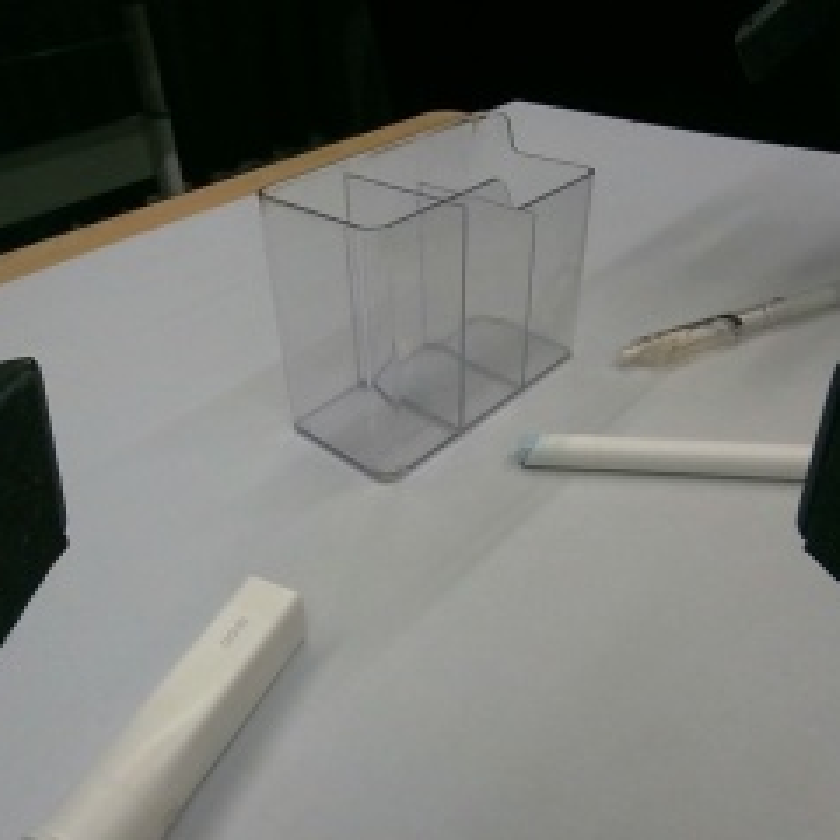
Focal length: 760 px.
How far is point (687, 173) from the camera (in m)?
0.544
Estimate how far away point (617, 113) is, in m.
0.835
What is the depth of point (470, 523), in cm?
27.0
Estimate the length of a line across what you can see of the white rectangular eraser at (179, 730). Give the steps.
Physical size ≈ 2.4 cm
Endpoints: (144, 700), (216, 761)
Size in the image = sqrt((216 - 144)^2 + (761 - 700)^2) = 94 px
